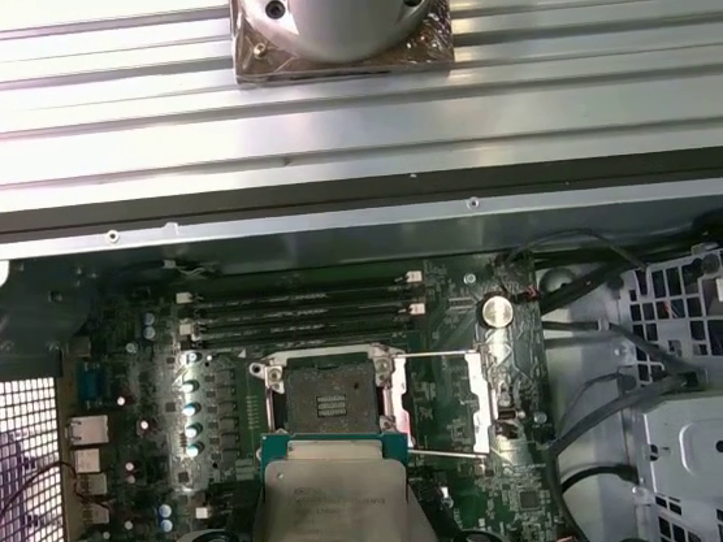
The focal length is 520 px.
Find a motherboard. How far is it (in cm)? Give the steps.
Location: (195, 364)
Edges: (70, 425), (548, 405)
Size in pixels = √((548 - 70)² + (425 - 405)²) = 478 px
Real size ≈ 30.2 cm
Depth = focal length × real size / size in pixels = 520 × 30.2 / 478 = 32.9 cm
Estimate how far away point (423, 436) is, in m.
0.34
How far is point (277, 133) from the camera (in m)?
0.38
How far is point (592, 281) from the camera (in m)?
0.35
